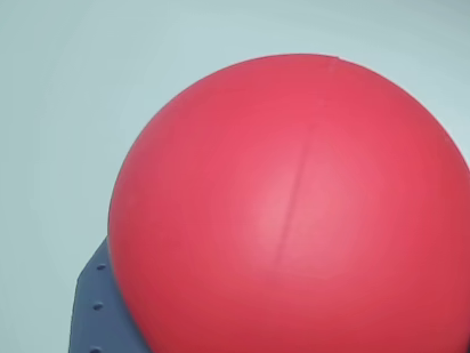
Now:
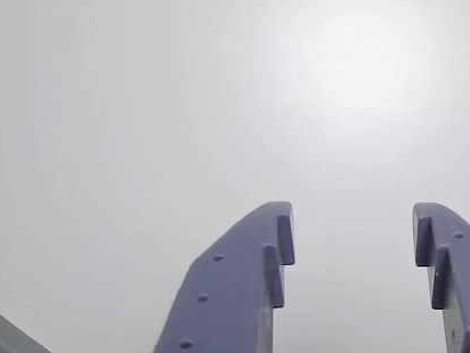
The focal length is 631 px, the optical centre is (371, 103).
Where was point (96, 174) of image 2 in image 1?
[58, 347]
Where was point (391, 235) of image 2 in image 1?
out of view
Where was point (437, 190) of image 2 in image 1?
out of view
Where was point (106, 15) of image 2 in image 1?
[73, 168]
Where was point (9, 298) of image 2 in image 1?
out of view
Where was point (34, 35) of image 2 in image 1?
out of view
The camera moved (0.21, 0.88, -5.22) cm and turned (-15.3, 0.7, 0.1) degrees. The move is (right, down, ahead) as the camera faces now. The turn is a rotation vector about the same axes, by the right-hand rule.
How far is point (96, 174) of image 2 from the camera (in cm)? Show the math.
In image 1: (58, 347)
Lens distortion: too large to triangulate
Estimated depth ≈ 28.3 cm
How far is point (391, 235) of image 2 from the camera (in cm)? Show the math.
In image 1: out of view, so can't triangulate
Estimated depth ≈ 28.1 cm
